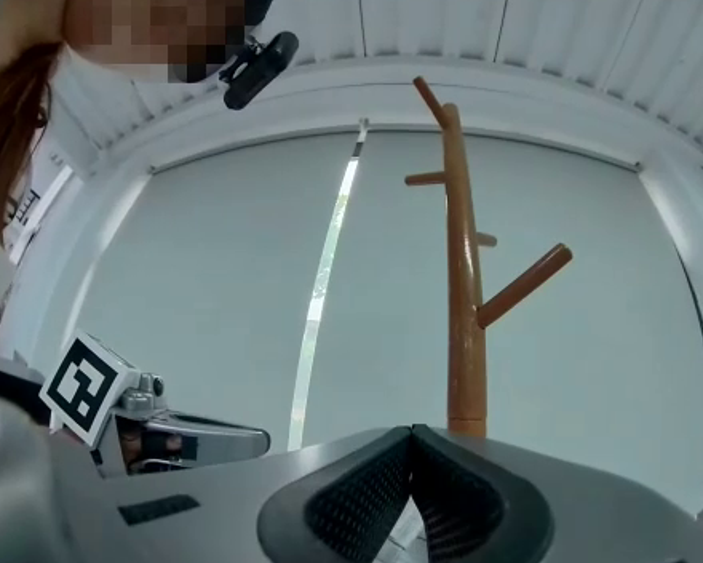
Quick one: depth of the coat rack at (462, 283)? Report lengths in cm. Roughly is fine. 20
Quick one: depth of point (294, 298)? Report lengths in cm. Roughly is fine. 82
Quick one: depth of point (563, 162)? Report lengths in cm. Roughly is fine. 92
Quick one: depth of point (422, 368)? Report lengths in cm. Roughly is fine. 62
Quick one: depth of point (246, 219)? Report lengths in cm. Roughly is fine. 106
